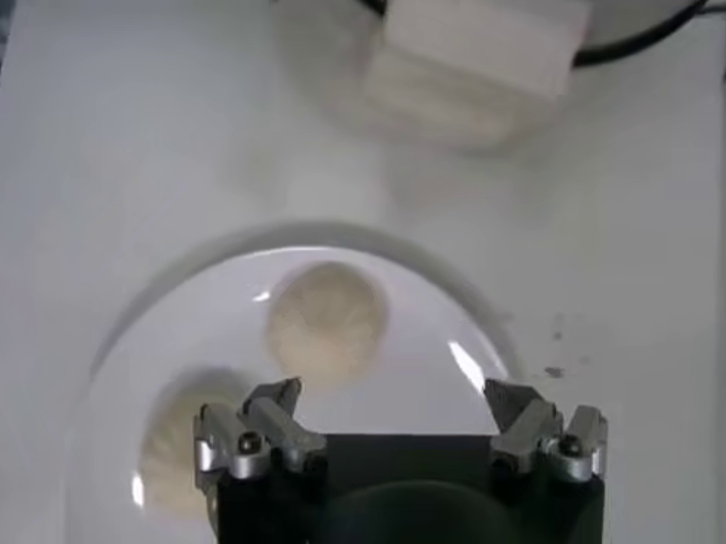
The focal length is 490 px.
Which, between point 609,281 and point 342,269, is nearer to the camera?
point 342,269

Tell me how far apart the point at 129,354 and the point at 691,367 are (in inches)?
16.25

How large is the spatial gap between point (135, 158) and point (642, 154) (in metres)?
0.394

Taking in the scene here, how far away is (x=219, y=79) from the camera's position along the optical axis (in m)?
0.363

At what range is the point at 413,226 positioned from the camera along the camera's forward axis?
36.2cm

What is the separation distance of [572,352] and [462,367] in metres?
0.089

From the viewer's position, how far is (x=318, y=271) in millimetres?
333

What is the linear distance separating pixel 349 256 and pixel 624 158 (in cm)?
24.2

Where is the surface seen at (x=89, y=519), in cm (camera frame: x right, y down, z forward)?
(-17.8, 16.1, 31.4)

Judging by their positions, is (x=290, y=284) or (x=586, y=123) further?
(x=586, y=123)

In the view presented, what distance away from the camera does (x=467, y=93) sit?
31.1cm

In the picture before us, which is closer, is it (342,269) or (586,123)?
(342,269)

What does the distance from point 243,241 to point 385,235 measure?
103 millimetres

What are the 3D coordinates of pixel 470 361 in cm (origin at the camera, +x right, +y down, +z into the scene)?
(7.7, 6.4, 34.6)

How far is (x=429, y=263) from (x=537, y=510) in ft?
0.777

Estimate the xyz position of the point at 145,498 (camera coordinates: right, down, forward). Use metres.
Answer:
(-0.143, 0.149, 0.318)

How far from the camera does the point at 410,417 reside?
0.344 meters

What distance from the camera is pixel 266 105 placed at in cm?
36.4

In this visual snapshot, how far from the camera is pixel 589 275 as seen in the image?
37.1 centimetres

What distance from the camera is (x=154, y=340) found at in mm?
320

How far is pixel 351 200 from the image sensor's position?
36.0cm
